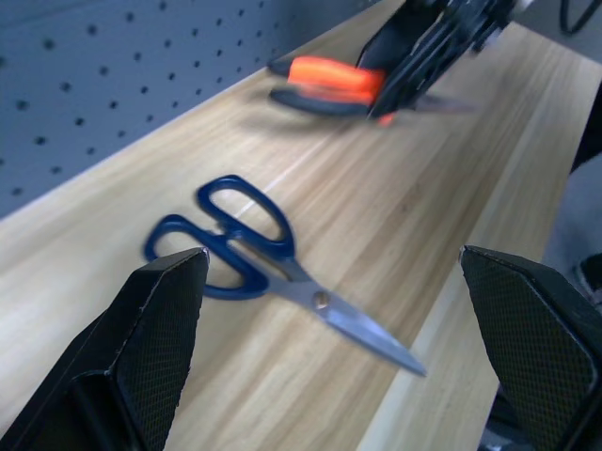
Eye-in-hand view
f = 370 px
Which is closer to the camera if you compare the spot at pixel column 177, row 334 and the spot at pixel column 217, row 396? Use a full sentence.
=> Of the two, the spot at pixel column 177, row 334 and the spot at pixel column 217, row 396, the one nearest the camera is the spot at pixel column 177, row 334.
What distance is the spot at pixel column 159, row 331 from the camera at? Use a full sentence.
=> The estimated depth of the spot at pixel column 159, row 331 from the camera is 7.2cm.
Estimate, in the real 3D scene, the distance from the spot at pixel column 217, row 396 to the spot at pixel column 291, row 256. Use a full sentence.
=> The distance from the spot at pixel column 217, row 396 to the spot at pixel column 291, row 256 is 9.0cm.
